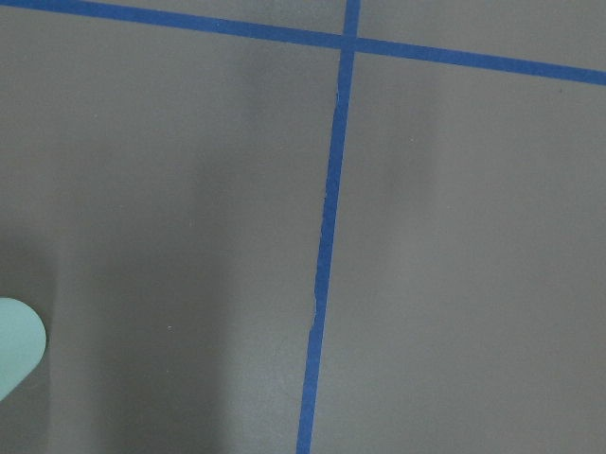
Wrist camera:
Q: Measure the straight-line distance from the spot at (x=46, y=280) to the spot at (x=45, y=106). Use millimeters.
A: 121 millimeters
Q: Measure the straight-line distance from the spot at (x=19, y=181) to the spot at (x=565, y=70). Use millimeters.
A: 404 millimeters
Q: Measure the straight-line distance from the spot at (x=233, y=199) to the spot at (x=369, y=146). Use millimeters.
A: 106 millimeters
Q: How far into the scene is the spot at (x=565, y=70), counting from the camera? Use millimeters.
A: 327 millimeters
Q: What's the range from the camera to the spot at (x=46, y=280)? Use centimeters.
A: 30.5 centimeters
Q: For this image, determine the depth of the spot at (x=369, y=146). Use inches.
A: 12.5 inches
